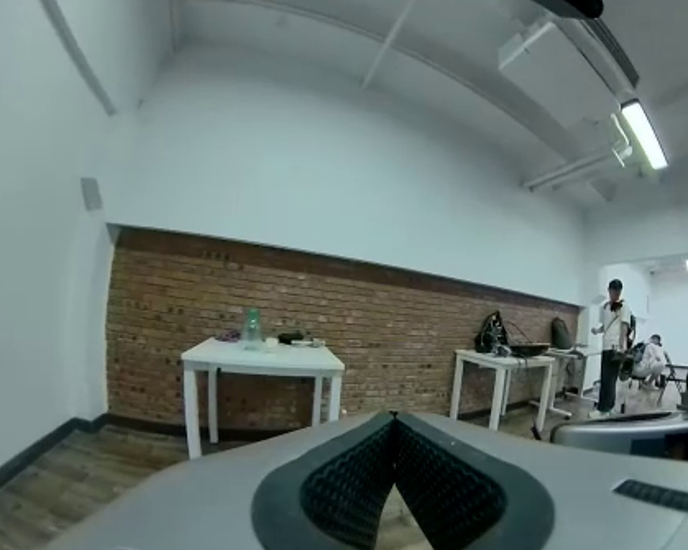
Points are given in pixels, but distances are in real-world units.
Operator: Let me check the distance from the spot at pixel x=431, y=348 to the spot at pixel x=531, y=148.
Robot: 2.64 metres.
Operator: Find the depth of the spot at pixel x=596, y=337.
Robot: 2.54 metres.
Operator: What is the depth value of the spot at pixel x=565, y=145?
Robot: 2.09 metres.
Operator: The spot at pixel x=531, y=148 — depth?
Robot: 2.28 metres.
